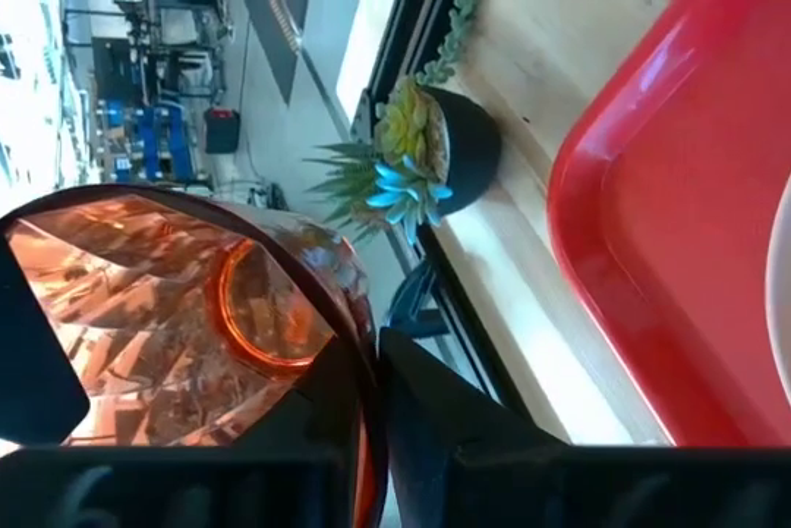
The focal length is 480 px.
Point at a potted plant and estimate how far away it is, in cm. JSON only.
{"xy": [407, 178], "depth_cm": 33.0}
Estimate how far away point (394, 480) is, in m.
0.085
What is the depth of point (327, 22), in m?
2.702
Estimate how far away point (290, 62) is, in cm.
329.5
